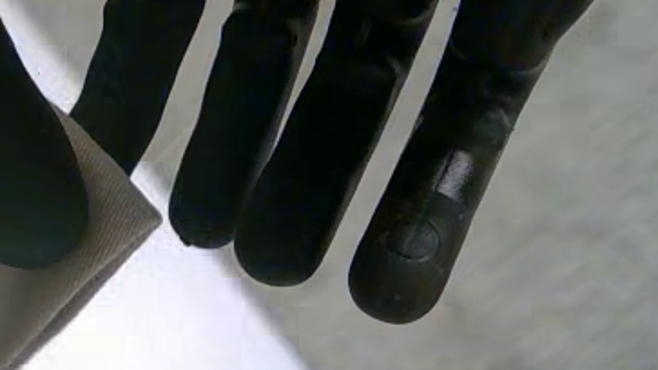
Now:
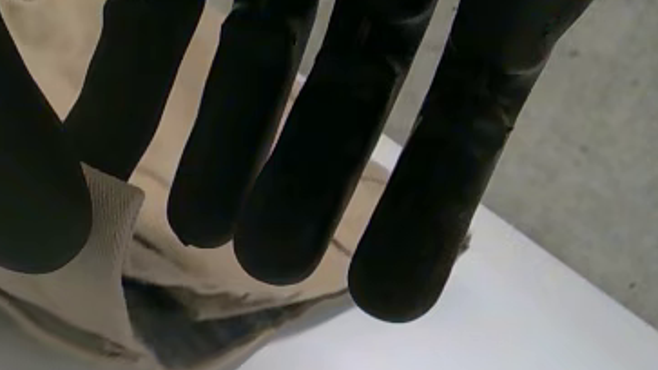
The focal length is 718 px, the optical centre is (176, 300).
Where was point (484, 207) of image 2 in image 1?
[293, 355]
